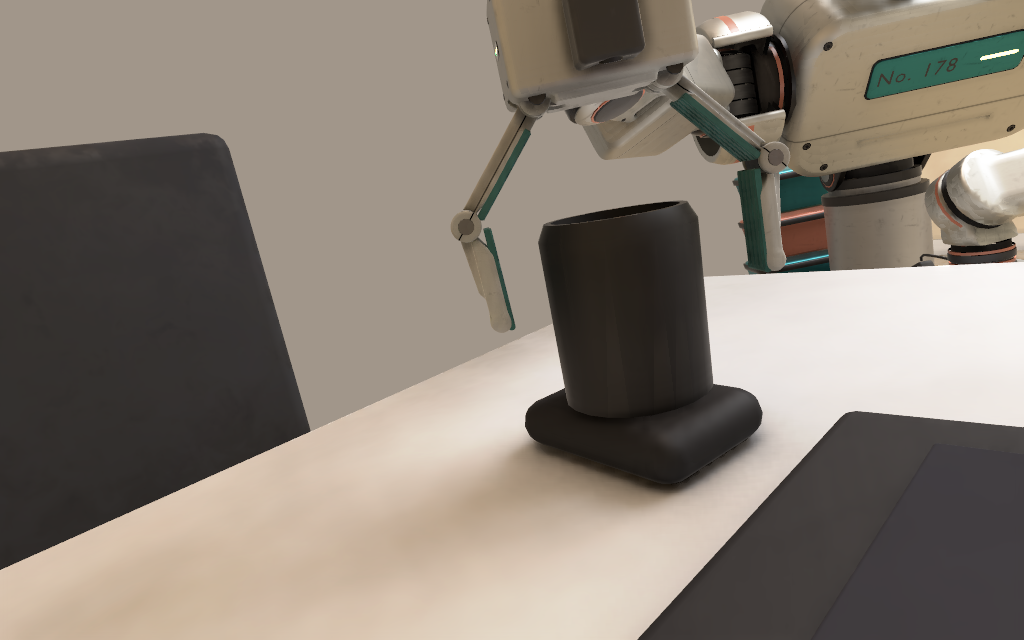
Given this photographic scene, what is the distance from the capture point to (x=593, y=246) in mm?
339

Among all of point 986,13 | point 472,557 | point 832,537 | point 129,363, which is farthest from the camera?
point 986,13

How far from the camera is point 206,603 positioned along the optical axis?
1.045 feet

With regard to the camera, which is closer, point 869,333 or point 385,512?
point 385,512

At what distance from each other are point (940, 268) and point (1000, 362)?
284mm

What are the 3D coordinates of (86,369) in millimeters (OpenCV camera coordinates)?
(-470, 55, 711)

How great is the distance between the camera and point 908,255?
1.053m

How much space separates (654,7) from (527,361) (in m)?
0.368

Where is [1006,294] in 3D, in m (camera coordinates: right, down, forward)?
(0.403, -0.021, 0.524)

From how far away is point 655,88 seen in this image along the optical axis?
352mm

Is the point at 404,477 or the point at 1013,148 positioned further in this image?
the point at 1013,148

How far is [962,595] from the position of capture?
18.7 cm

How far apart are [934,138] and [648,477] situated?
35.82 inches

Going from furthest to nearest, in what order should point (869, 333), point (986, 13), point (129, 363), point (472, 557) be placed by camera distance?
point (986, 13) > point (129, 363) > point (869, 333) > point (472, 557)

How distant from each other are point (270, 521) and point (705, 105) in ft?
1.149

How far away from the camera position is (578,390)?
0.374 metres

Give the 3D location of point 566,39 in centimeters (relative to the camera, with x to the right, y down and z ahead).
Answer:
(2.7, -13.8, 31.8)

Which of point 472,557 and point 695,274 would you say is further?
point 695,274

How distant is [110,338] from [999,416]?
810 mm

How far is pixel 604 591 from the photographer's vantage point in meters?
0.264

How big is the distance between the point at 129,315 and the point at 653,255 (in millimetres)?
654

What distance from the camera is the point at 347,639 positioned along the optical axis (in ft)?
0.881

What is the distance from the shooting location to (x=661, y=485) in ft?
1.112
